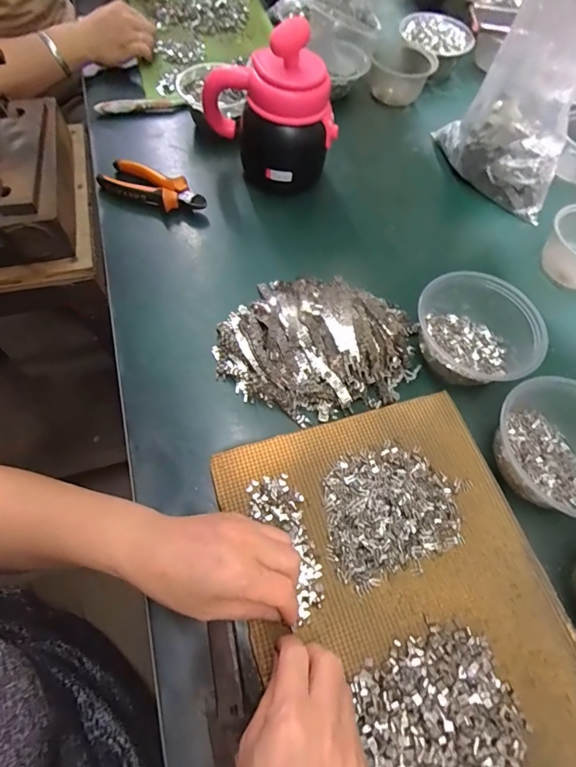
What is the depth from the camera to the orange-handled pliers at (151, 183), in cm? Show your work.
Edge pixels: (97, 175), (206, 207)
Actual size across the view: about 15.3 cm
Size in the image = sqrt((206 - 97)^2 + (207 - 175)^2) = 114 px
Focal length: about 410 px
Distance from the camera = focal length * actual size / size in the image = 410 * 15.3 / 114 = 55.0 cm
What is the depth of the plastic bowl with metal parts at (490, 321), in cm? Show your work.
Edge pixels: (419, 331), (547, 331)
Actual size across the view: about 14.2 cm
Size in the image = 547 - 419 = 128 px
Distance from the camera = focal length * actual size / size in the image = 410 * 14.2 / 128 = 45.5 cm
